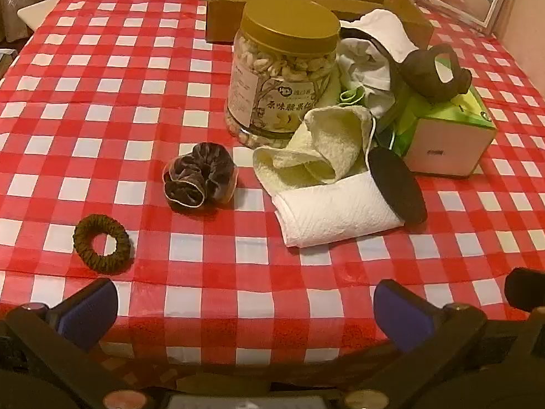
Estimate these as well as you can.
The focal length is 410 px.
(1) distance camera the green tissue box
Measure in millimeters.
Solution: 375 mm
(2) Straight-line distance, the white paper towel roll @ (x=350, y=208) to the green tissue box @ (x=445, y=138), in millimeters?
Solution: 131 mm
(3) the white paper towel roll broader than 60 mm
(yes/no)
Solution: no
